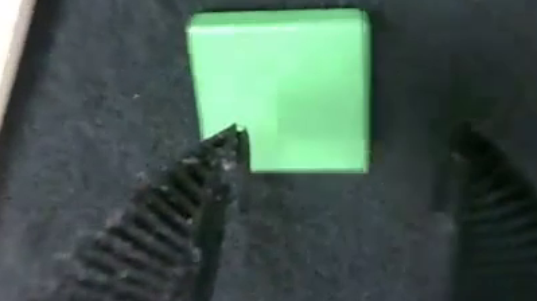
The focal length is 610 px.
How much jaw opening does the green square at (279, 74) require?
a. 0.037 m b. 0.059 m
a. 0.037 m
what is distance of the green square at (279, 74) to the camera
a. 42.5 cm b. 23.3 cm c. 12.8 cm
c. 12.8 cm
